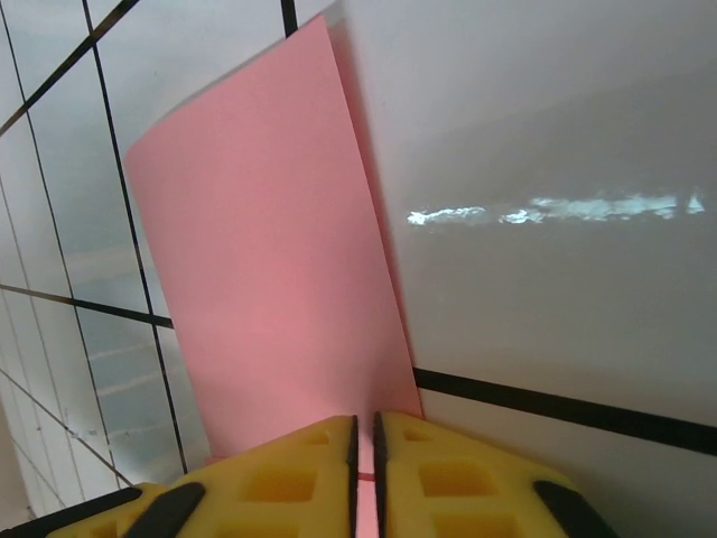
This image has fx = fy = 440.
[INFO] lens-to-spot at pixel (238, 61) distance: 10.1 centimeters.
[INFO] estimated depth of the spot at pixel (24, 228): 27.4 centimeters.
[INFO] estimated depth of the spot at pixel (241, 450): 14.1 centimeters.
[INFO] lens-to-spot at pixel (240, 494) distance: 6.2 centimeters.
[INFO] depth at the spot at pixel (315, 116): 8.8 centimeters.
